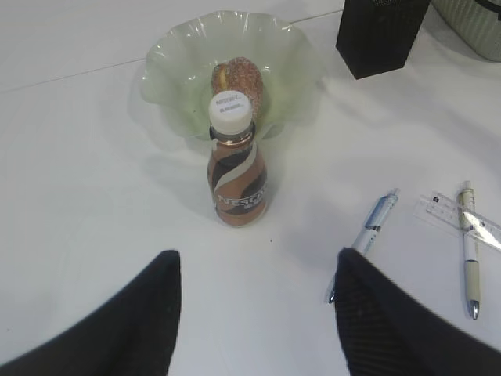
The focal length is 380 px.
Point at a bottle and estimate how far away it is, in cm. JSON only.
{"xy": [237, 168], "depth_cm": 32.3}
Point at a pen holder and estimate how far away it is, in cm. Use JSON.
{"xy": [378, 29], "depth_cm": 45.2}
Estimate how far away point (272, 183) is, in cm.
43.6
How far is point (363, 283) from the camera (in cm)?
9.5
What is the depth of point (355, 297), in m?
0.10
